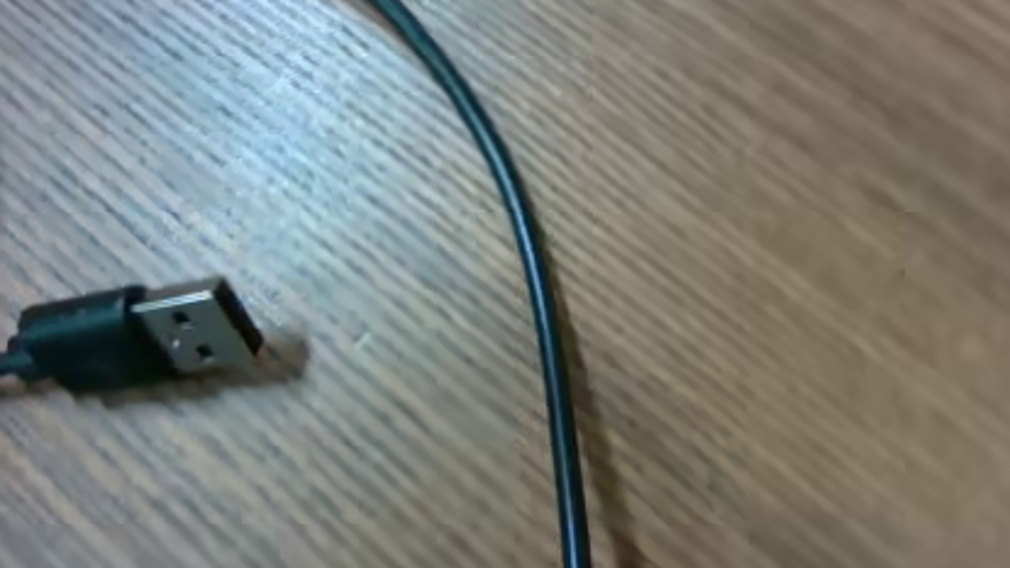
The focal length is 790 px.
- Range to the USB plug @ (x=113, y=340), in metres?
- About 0.108 metres
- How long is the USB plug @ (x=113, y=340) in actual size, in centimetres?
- About 3.1 centimetres
